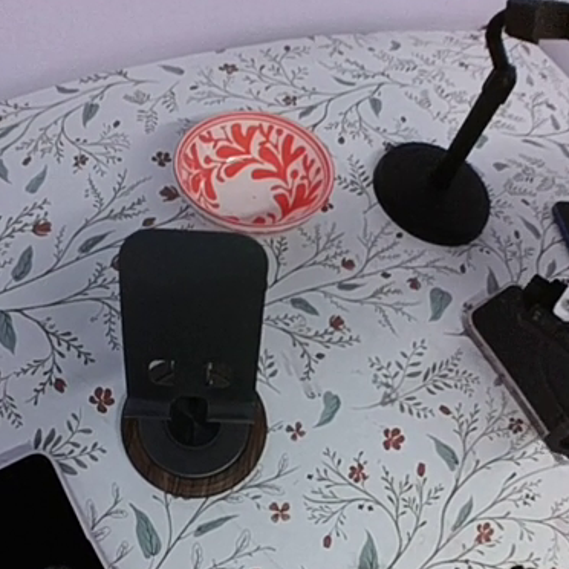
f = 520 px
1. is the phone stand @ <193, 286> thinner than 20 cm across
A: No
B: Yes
B
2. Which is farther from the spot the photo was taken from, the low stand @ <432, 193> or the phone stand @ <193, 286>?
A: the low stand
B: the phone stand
A
